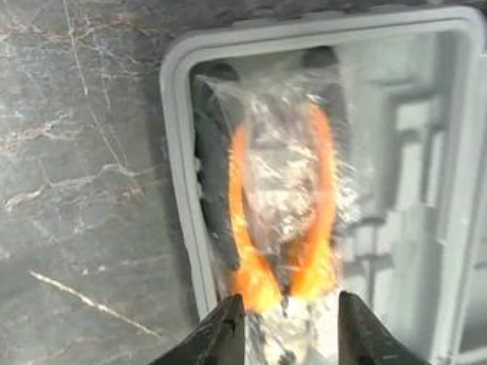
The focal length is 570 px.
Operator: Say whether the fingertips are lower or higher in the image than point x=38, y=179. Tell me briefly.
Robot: The fingertips are lower in the image.
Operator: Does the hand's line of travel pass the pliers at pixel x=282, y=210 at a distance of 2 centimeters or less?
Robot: No.
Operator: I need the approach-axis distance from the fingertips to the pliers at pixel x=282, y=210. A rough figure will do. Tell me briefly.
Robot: Close to 7 centimeters.
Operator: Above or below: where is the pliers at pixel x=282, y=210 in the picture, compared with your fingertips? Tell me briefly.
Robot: In the picture, the pliers at pixel x=282, y=210 is above the fingertips.
